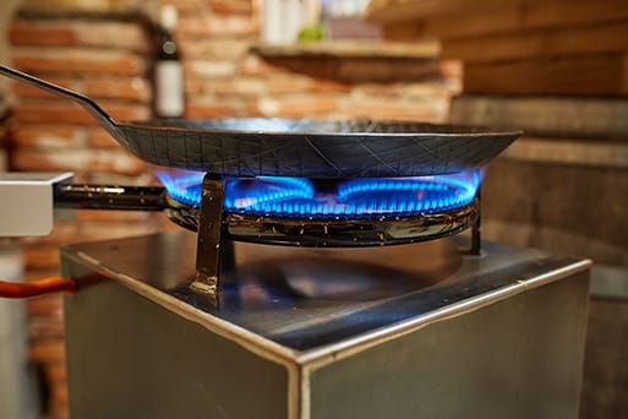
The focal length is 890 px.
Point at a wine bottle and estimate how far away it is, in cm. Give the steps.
Position in the image: (168, 69)
Edge pixels: (167, 5), (169, 117)
Size in the image = sqrt((169 - 167)^2 + (117 - 5)^2) = 112 px
Real size ≈ 27.0 cm
Distance from the camera = focal length * real size / size in the image = 890 * 27.0 / 112 = 214.6 cm
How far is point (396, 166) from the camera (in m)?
0.895
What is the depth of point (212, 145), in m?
0.868
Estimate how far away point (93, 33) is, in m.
1.895
